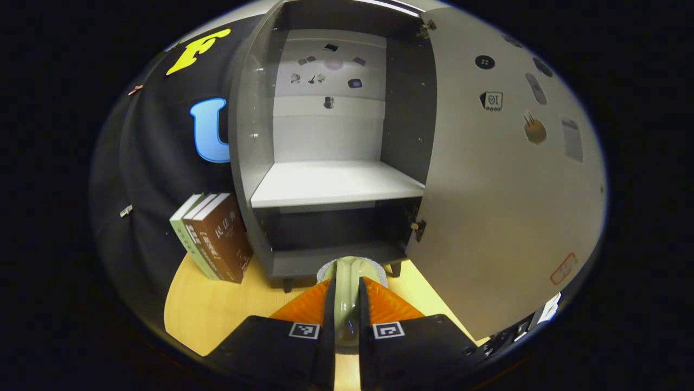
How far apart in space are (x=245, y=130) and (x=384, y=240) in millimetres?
432

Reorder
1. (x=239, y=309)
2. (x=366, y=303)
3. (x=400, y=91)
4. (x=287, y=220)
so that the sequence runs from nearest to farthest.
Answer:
(x=366, y=303)
(x=239, y=309)
(x=400, y=91)
(x=287, y=220)

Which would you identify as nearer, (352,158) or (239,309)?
(239,309)

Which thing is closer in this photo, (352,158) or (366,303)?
(366,303)

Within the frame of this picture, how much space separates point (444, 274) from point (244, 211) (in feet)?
1.273

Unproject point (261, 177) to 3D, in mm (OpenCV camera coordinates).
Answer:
(-177, -48, 331)

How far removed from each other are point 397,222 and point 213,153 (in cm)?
70.2

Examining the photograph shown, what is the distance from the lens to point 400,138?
436 millimetres

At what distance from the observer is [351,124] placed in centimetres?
50.4

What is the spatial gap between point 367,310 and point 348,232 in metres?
0.404

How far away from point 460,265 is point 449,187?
0.163 meters

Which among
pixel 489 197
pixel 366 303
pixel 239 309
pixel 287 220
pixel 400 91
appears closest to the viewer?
pixel 366 303

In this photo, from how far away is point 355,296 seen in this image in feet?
0.343

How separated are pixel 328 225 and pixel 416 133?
0.377 metres

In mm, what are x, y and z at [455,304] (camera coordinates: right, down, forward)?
(210, 232, 221)

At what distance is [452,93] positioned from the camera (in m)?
0.213

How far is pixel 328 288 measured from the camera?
0.111 m

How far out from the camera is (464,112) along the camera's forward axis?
0.670 feet

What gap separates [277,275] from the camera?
1.063 feet

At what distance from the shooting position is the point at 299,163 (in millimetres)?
493

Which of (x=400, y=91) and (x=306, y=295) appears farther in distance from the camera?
(x=400, y=91)

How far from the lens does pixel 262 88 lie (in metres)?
0.268

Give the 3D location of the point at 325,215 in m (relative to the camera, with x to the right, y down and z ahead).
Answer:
(-0.067, 0.065, 0.559)
